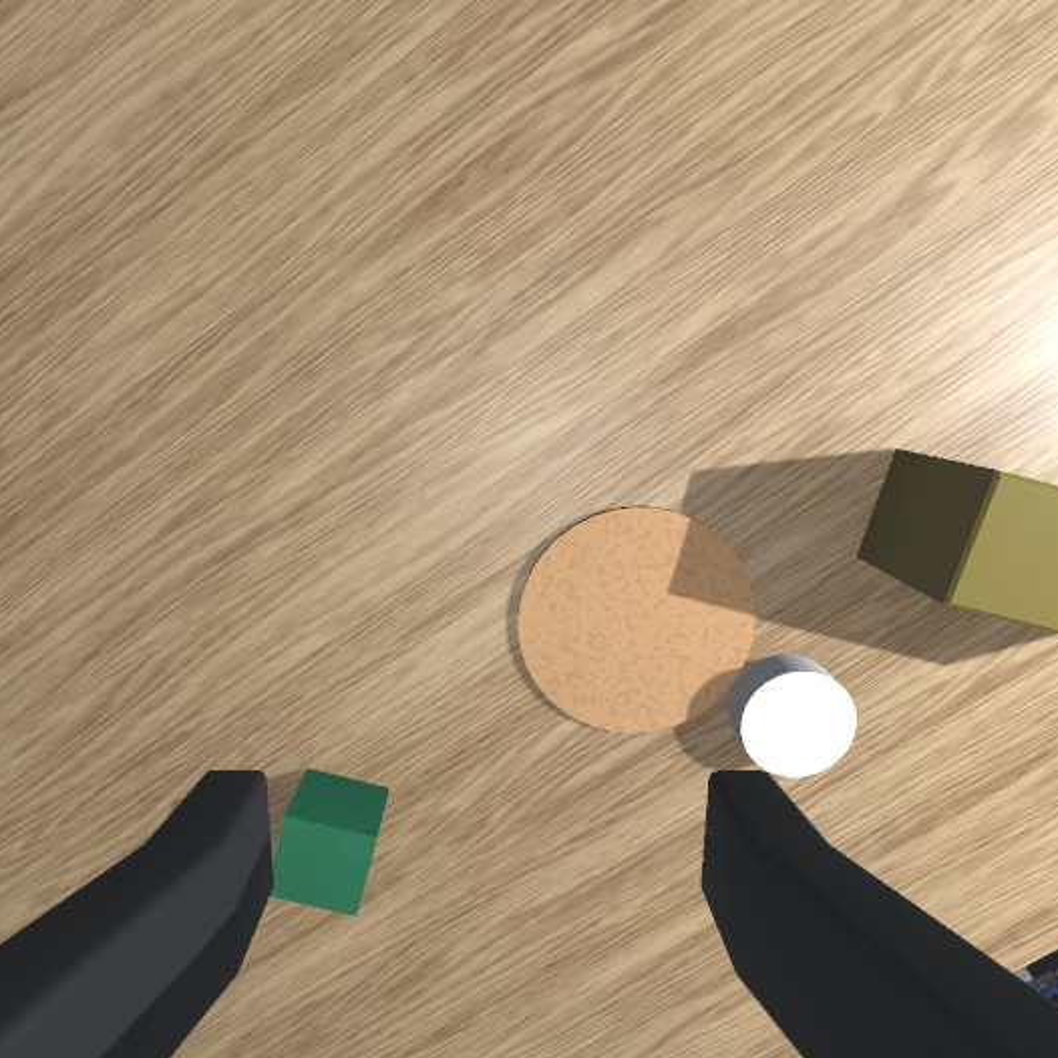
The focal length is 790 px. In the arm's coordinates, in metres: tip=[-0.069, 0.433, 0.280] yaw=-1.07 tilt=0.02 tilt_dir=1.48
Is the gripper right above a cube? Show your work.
Cube: pixel (328, 841)
Going straight down, the gripper lands at: (499, 534)
Gap right in the picture ≈ -0.071 m
Gap up in the picture ≈ -0.124 m
Picture right, in the arm's axes = (cos(yaw), sin(yaw)) = (cos(-1.07), sin(-1.07)) = (0.480, -0.877)
Picture up, in the arm's axes = (-sin(yaw), cos(yaw)) = (0.877, 0.480)
Move = gap right × picture right + gap up × picture up = -0.071 × (0.480, -0.877) + (-0.124) × (0.877, 0.480) = (-0.143, 0.003) m
Target = tip + move = (-0.069, 0.433) + (-0.143, 0.003) = (-0.212, 0.436) m
Length of the move = √((-0.143)² + 0.003²) = 0.143 m
Lined up (within 0.02 m)? 0.143 ≥ 0.02, so no
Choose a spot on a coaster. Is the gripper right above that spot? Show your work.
Coaster: pixel (636, 618)
Going straight down, the gripper lands at: (499, 534)
Gap right in the picture ≈ 0.061 m
Gap up in the picture ≈ -0.037 m
Picture right, in the arm's axes = (cos(yaw), sin(yaw)) = (cos(-1.07), sin(-1.07)) = (0.480, -0.877)
Picture up, in the arm's axes = (-sin(yaw), cos(yaw)) = (0.877, 0.480)
Move = gap right × picture right + gap up × picture up = 0.061 × (0.480, -0.877) + (-0.037) × (0.877, 0.480) = (-0.003, -0.071) m
Target = tip + move = (-0.069, 0.433) + (-0.003, -0.071) = (-0.072, 0.362) m
Length of the move = √((-0.003)² + (-0.071)²) = 0.071 m
Lined up (within 0.02 m)? 0.071 ≥ 0.02, so no
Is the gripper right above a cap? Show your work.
Cap: pixel (791, 715)
Going straight down, the gripper lands at: (499, 534)
Gap right in the picture ≈ 0.126 m
Gap up in the picture ≈ -0.074 m
Picture right, in the arm's axes = (cos(yaw), sin(yaw)) = (cos(-1.07), sin(-1.07)) = (0.480, -0.877)
Picture up, in the arm's axes = (-sin(yaw), cos(yaw)) = (0.877, 0.480)
Move = gap right × picture right + gap up × picture up = 0.126 × (0.480, -0.877) + (-0.074) × (0.877, 0.480) = (-0.004, -0.146) m
Target = tip + move = (-0.069, 0.433) + (-0.004, -0.146) = (-0.073, 0.287) m
Length of the move = √((-0.004)² + (-0.146)²) = 0.146 m
Lined up (within 0.02 m)? 0.146 ≥ 0.02, so no
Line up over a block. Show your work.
Block: pixel (1048, 558)
Going straight down, the gripper lands at: (499, 534)
Gap right in the picture ≈ 0.188 m
Gap up in the picture ≈ 0.008 m, ignoring height (the point only appears below the landing spot because of the viewpoint)
Picture right, in the arm's axes = (cos(yaw), sin(yaw)) = (cos(-1.07), sin(-1.07)) = (0.480, -0.877)
Picture up, in the arm's axes = (-sin(yaw), cos(yaw)) = (0.877, 0.480)
Move = gap right × picture right + gap up × picture up = 0.188 × (0.480, -0.877) + 0.008 × (0.877, 0.480) = (0.097, -0.161) m
Target = tip + move = (-0.069, 0.433) + (0.097, -0.161) = (0.028, 0.272) m
Length of the move = √(0.097² + (-0.161)²) = 0.188 m
Already lined up (within 0.02 m)? 0.188 ≥ 0.02, so no
